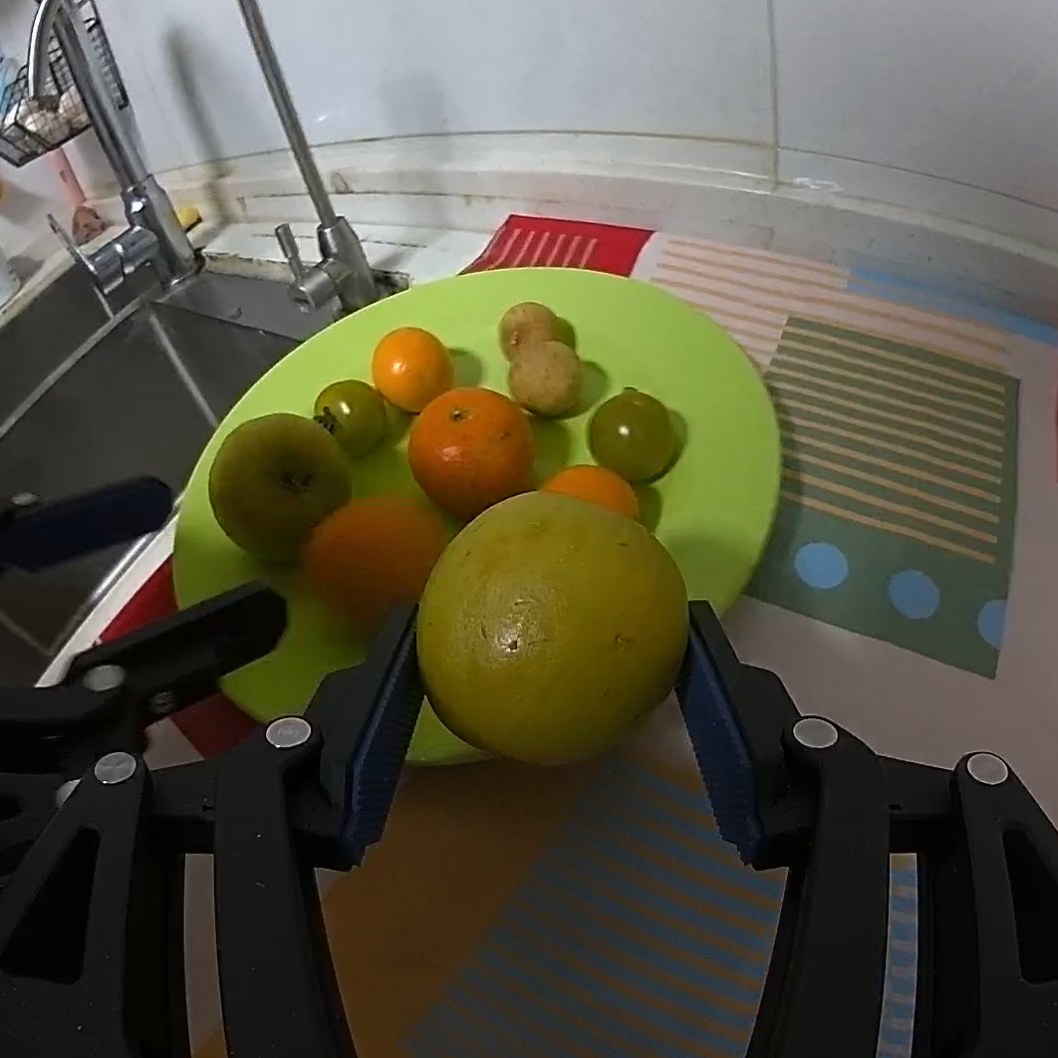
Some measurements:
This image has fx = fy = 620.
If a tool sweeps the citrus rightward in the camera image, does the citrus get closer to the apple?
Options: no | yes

no

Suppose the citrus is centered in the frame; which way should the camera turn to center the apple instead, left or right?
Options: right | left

left

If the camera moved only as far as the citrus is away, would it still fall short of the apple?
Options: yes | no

yes

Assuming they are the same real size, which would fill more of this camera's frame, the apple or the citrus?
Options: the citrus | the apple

the citrus

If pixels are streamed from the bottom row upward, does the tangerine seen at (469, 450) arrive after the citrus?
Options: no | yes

yes

